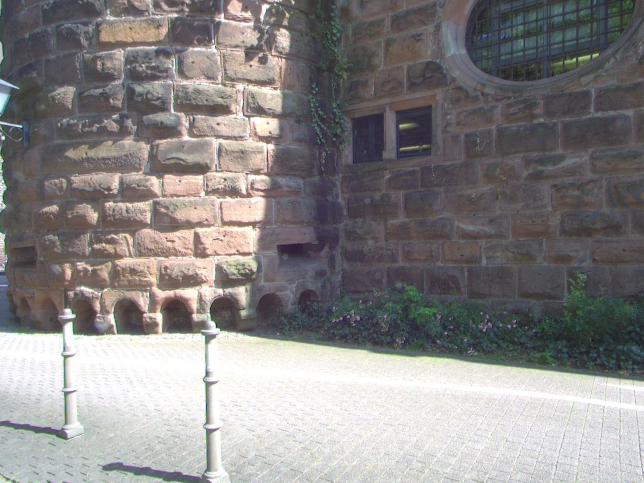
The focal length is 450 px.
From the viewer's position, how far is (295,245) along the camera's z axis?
798cm

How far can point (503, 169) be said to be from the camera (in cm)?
669

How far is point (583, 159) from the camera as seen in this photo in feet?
20.2

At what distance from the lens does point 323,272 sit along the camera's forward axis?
7803 mm

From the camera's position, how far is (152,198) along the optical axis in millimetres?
6821

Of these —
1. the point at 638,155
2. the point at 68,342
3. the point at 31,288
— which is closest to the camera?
the point at 638,155

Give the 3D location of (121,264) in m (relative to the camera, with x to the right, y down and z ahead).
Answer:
(-2.98, 0.34, 6.80)

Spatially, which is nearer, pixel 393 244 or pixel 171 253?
pixel 171 253

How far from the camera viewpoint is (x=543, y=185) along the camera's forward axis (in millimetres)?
6393

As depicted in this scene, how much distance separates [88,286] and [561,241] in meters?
6.95

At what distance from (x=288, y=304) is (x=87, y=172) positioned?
11.8ft

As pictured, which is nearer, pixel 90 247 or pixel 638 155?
pixel 638 155

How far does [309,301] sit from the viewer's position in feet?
26.0

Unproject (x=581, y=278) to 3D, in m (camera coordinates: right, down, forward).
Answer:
(3.22, 0.45, 5.57)

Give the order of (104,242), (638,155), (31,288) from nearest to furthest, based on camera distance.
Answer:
(638,155), (104,242), (31,288)

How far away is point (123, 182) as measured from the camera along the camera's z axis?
6.80m

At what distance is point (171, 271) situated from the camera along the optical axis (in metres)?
6.73

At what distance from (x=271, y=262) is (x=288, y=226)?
641mm

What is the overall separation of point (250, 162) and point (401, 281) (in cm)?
305

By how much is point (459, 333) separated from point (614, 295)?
2.12 metres

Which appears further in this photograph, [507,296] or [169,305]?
[169,305]

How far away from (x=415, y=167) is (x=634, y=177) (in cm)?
299

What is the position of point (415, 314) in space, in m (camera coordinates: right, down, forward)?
(1.27, 0.96, 6.18)
